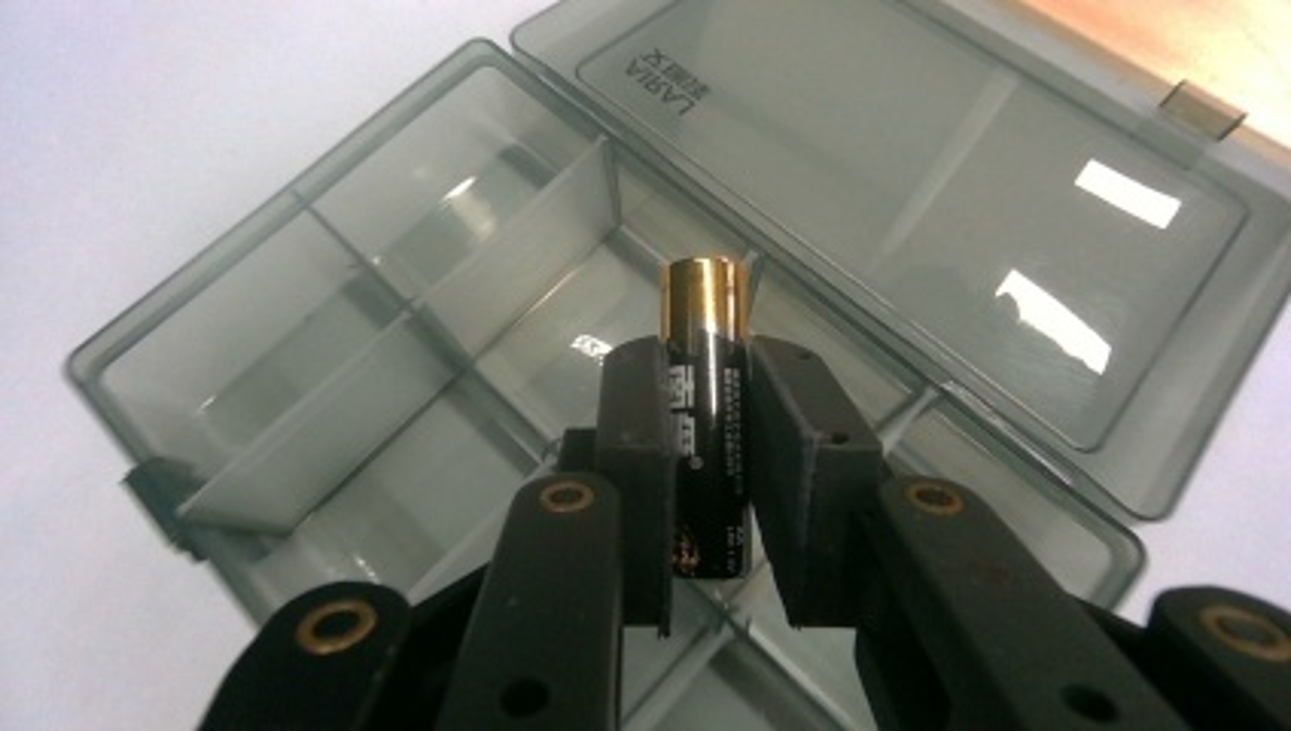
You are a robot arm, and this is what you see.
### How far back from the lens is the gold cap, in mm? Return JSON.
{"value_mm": 99}

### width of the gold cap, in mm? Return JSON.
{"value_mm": 12}

